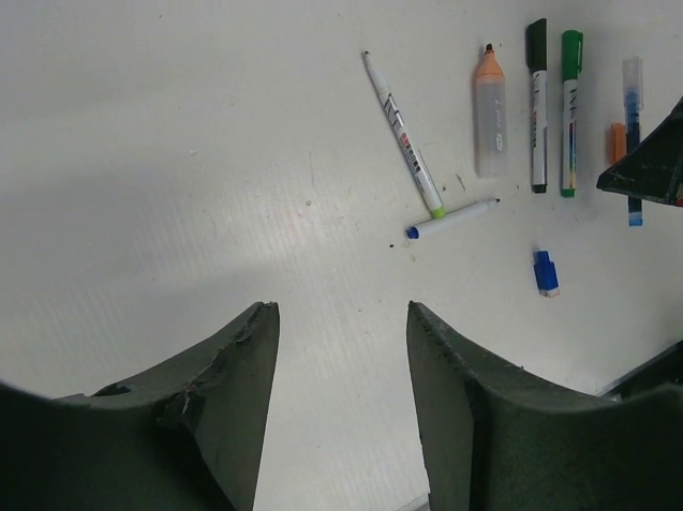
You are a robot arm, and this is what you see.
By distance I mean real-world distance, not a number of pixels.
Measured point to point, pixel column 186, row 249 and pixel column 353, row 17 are 19.8 cm apart.
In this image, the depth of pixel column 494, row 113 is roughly 32.6 cm.
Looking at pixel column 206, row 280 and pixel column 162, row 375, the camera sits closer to pixel column 162, row 375.
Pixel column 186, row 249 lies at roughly 26.7 cm from the camera.
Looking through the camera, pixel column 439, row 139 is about 32.4 cm away.
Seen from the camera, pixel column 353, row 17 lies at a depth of 29.6 cm.
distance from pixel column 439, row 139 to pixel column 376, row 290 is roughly 12.6 cm
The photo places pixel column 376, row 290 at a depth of 31.4 cm.
